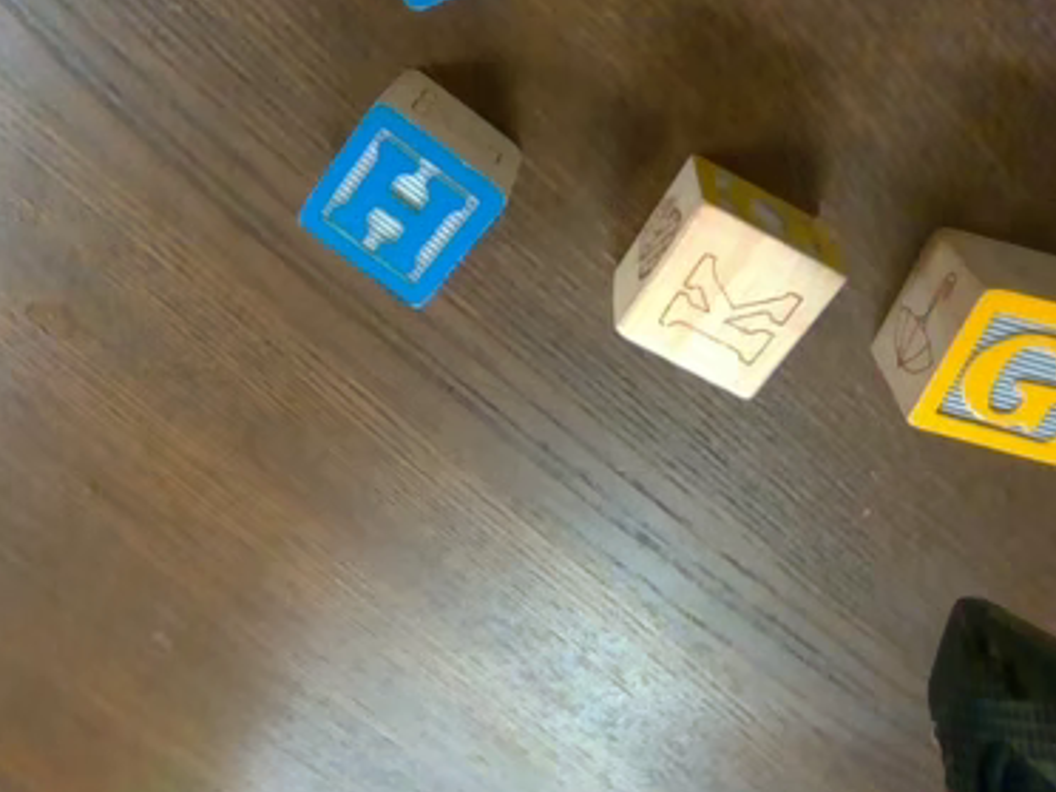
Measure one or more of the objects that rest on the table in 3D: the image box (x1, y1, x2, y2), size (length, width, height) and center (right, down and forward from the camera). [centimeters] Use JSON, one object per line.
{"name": "wooden toy block", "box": [613, 159, 846, 400], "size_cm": [3.4, 3.3, 3.1], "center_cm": [3.7, -2.7, 18.7]}
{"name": "wooden toy block", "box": [301, 71, 522, 307], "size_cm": [3.2, 3.0, 3.3], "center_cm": [-2.1, -4.4, 18.2]}

